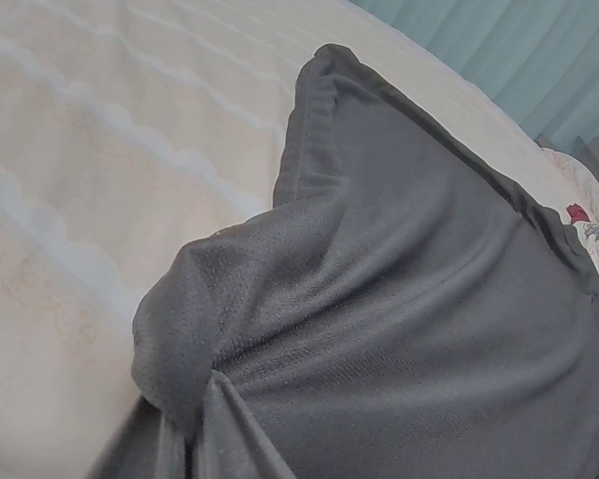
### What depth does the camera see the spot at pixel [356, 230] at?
18.8 cm

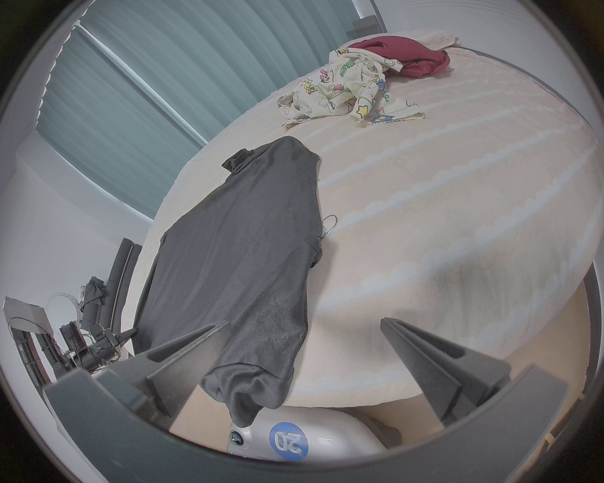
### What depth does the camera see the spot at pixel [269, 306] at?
16.8 cm

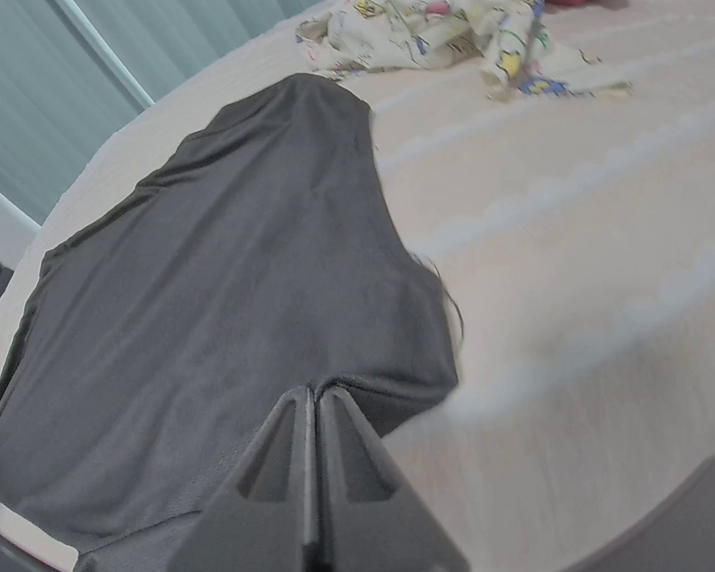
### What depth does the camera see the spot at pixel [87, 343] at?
19.1 cm

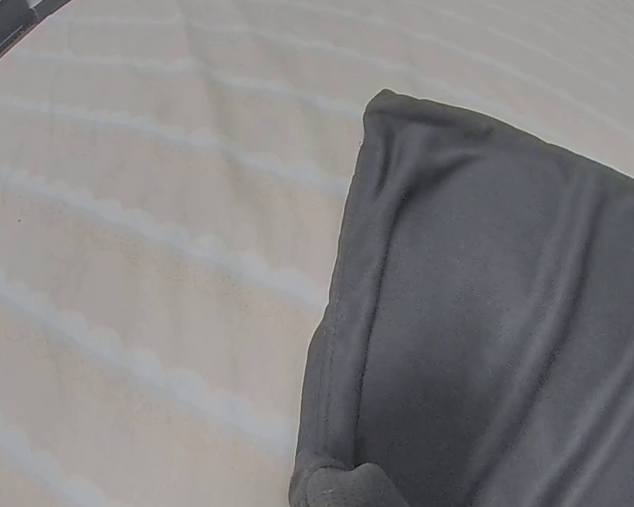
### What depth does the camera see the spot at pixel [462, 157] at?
25.7 cm

